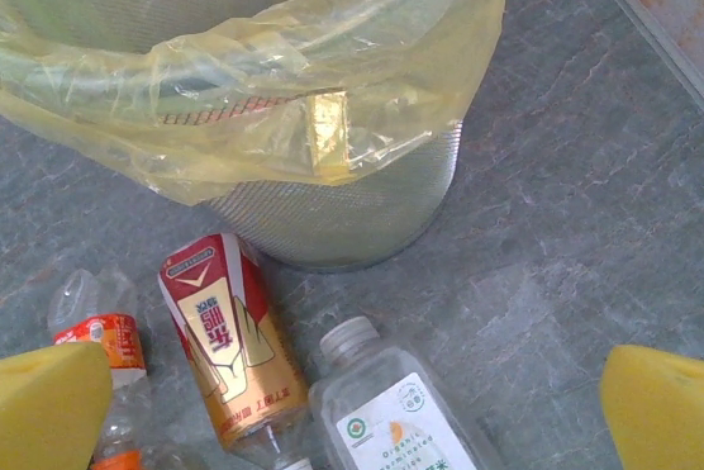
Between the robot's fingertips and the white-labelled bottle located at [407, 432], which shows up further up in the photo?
the robot's fingertips
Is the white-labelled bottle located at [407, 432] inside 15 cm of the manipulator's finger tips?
no
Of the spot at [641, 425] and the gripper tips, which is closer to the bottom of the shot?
the spot at [641, 425]
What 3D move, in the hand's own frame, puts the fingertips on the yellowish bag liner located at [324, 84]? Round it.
1 cm left, 3 cm up and 8 cm forward
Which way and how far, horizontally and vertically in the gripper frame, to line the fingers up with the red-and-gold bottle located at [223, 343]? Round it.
9 cm left and 17 cm down
